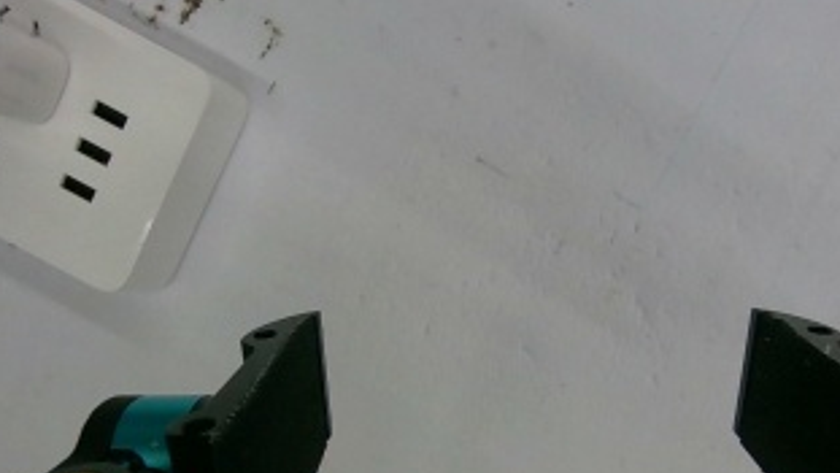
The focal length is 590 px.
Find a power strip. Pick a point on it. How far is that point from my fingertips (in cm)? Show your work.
Where the fingertips would meet: pixel (518, 349), depth ≈ 11.2 cm
Power strip: pixel (85, 185), depth ≈ 20.1 cm
Forward = object depth − fingertip depth = 20.1 − 11.2 = 8.9 cm
Right of the fingertips ≈ -14.2 cm
Down from the fingertips ≈ -5.1 cm
Straight-line distance = √(forward² + right² + down²) = √(8.9² + (-14.2)² + (-5.1)²) = 17.5 cm
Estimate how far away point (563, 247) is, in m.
0.225
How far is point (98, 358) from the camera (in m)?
0.239
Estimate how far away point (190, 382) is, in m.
0.238
